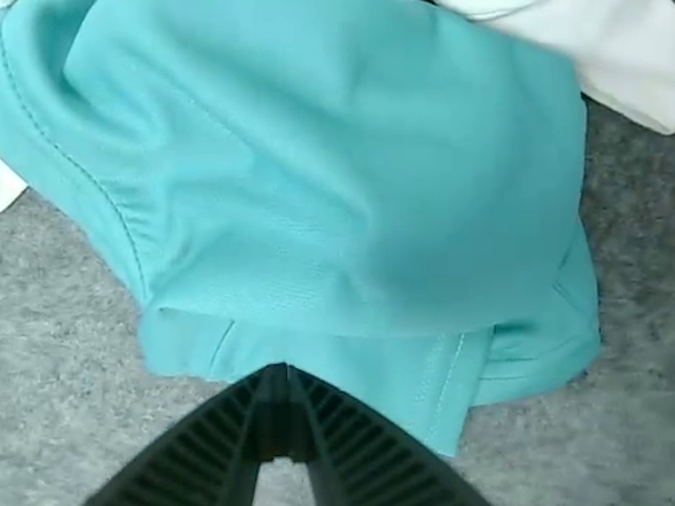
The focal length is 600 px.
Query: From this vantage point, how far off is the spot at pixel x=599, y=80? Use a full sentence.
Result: Looking through the camera, the spot at pixel x=599, y=80 is about 20.6 cm away.
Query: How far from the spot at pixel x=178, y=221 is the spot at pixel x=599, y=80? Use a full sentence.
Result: From the spot at pixel x=599, y=80 to the spot at pixel x=178, y=221 it is 14.7 cm.
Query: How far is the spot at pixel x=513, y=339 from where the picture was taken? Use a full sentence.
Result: In this image, the depth of the spot at pixel x=513, y=339 is roughly 20.8 cm.
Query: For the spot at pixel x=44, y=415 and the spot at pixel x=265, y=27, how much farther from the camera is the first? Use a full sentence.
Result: How much farther the spot at pixel x=44, y=415 is than the spot at pixel x=265, y=27 from the camera: 8.2 cm.
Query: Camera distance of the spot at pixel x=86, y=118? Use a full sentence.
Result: The spot at pixel x=86, y=118 is at a depth of 16.9 cm.
